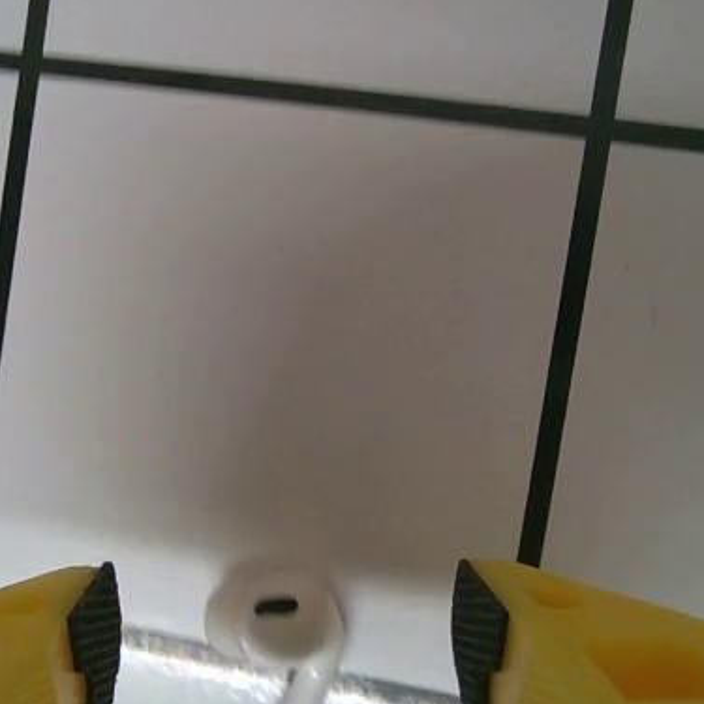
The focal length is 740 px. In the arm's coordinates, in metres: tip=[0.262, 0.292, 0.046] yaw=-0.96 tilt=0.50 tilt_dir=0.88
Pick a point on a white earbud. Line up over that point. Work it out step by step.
White earbud: at (275, 616)
Going straight down, the gripper lands at: (313, 529)
Offset right in the picture ≈ -0.007 m
Offset up in the picture ≈ -0.016 m
Picture right, in the arm's axes = (cos(yaw), sin(yaw)) = (cos(-0.96), sin(-0.96)) = (0.574, -0.819)
Picture up, in the arm's axes = (-sin(yaw), cos(yaw)) = (0.819, 0.574)
Move = offset right · picture right + offset up · picture up = -0.007 · (0.574, -0.819) + (-0.016) · (0.819, 0.574) = (-0.017, -0.003) m
New position = tip + move = (0.262, 0.292) + (-0.017, -0.003) = (0.245, 0.289) m
Distance to move = √((-0.017)² + (-0.003)²) = 0.017 m
Lined up before moving (within 0.02 m)? 0.017 < 0.02, so yes
